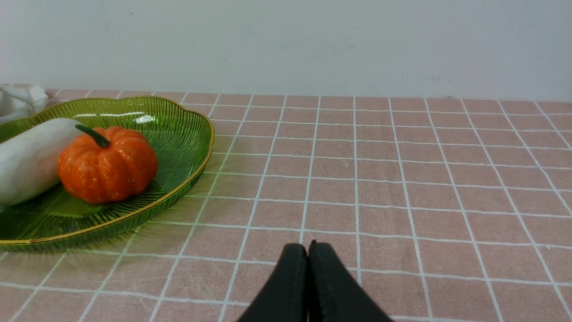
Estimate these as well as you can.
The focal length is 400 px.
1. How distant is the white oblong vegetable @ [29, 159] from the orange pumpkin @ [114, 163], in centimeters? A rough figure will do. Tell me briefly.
~8 cm
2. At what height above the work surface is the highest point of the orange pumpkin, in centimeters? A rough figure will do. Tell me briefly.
Its top is 7 cm up.
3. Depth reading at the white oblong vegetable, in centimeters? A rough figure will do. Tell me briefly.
Maybe 36 cm.
